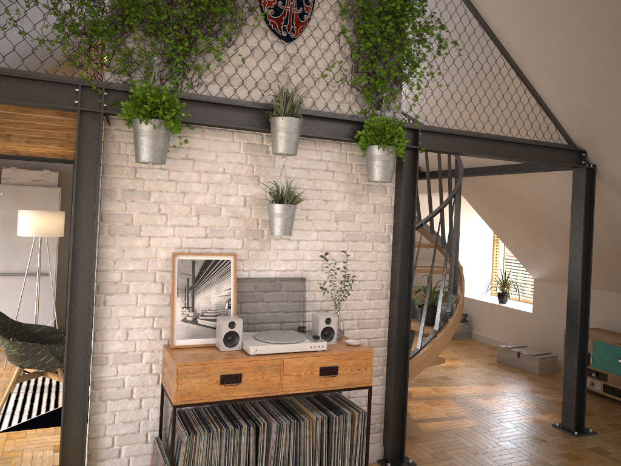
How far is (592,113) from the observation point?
4.36 m

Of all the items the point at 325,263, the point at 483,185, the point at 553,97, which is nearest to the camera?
the point at 325,263

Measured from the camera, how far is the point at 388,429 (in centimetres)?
398

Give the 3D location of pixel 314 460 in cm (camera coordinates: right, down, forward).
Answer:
(2, 155, 332)

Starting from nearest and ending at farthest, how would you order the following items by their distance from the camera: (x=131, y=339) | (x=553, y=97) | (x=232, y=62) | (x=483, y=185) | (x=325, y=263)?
(x=131, y=339) < (x=232, y=62) < (x=325, y=263) < (x=553, y=97) < (x=483, y=185)

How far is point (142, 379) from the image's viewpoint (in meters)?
3.32

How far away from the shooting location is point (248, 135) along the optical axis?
11.8 ft

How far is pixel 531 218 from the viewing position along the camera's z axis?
621cm

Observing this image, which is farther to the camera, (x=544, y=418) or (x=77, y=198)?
(x=544, y=418)

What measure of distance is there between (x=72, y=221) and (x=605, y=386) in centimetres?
549

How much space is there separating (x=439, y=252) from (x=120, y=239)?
257 inches

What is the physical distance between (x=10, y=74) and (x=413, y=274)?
9.53ft

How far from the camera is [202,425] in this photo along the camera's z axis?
311 cm

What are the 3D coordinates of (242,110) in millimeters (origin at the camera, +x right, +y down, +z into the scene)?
(-447, -651, 3520)

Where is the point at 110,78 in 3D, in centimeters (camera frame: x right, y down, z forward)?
(-119, -79, 321)

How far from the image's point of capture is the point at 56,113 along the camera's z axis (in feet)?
11.7

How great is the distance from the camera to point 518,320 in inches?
298

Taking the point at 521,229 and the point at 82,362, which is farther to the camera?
the point at 521,229

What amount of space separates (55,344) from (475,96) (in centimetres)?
465

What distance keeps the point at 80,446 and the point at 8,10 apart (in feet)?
8.22

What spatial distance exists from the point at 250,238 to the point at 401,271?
3.93ft

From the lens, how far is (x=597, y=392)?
576 centimetres

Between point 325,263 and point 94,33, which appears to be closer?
point 94,33
